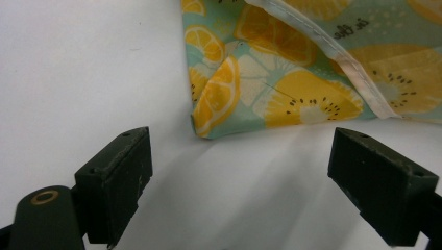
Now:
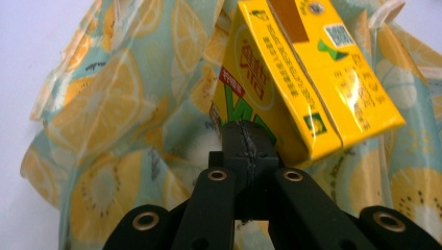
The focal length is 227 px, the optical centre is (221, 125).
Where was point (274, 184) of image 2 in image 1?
on the gripper
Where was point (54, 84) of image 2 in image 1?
out of view
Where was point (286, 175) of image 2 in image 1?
on the gripper
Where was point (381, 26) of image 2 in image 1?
out of view
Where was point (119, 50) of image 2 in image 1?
out of view
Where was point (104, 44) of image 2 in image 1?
out of view
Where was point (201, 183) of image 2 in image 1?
on the gripper
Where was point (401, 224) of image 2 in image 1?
on the gripper
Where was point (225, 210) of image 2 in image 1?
on the gripper
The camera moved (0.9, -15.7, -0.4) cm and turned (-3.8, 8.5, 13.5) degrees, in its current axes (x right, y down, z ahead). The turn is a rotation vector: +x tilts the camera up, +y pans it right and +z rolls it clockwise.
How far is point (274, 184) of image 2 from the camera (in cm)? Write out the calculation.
In image 1: it moves with the camera, so can't triangulate
Depth by eye: about 7.1 cm
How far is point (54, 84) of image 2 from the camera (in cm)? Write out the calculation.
In image 1: out of view, so can't triangulate
Depth by eye: about 18.1 cm
